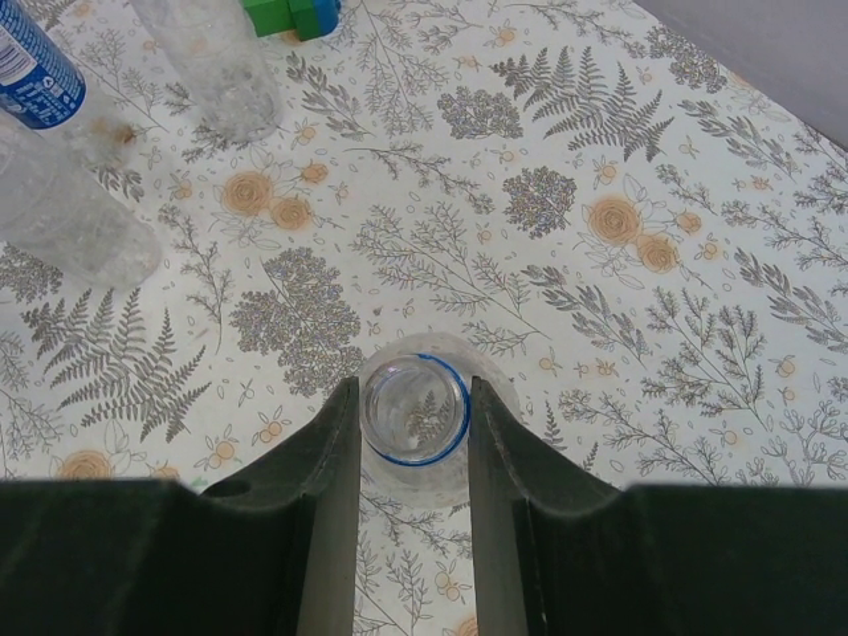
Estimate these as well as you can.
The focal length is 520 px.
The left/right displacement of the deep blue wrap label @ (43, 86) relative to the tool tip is 24.5 cm left.
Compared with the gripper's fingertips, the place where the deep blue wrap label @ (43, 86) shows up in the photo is higher.
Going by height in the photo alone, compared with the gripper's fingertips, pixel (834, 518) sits lower.
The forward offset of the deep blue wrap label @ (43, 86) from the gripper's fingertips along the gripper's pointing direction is 24.7 cm.
